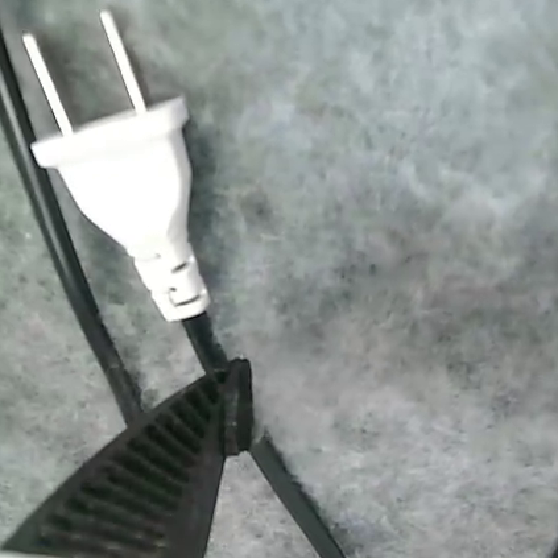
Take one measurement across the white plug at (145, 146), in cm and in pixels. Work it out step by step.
True size ~ 2.3 cm
Endpoints: (77, 203), (186, 114)
Apparent size = sqrt((186 - 77)**2 + (203 - 114)**2) = 141 px
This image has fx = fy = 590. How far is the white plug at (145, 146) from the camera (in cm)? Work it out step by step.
Distance = focal length * true size / apparent size = 590 * 2.3 / 141 = 9.6 cm
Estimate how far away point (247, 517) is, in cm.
14.9
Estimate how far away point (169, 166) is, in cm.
9.6
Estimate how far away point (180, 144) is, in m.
0.097
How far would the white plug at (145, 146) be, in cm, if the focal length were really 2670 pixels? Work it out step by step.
Distance = focal length * true size / apparent size = 2670 * 2.3 / 141 = 43.6 cm
